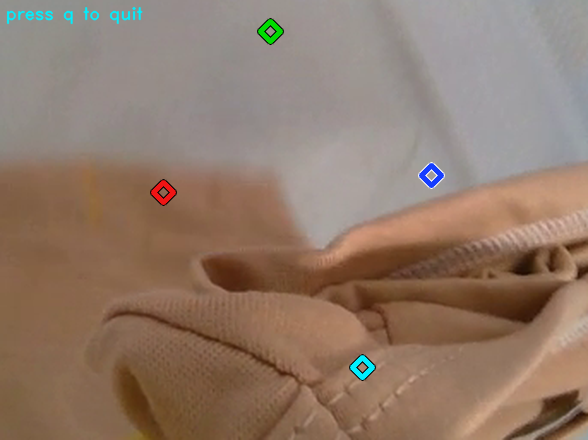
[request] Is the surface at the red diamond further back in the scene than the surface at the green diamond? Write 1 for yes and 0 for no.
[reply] 0
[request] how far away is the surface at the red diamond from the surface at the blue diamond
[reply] Close to 25.2 cm.
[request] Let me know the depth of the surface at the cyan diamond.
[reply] It's about 6.8 cm away.
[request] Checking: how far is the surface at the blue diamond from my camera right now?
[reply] 51.3 cm from the camera.
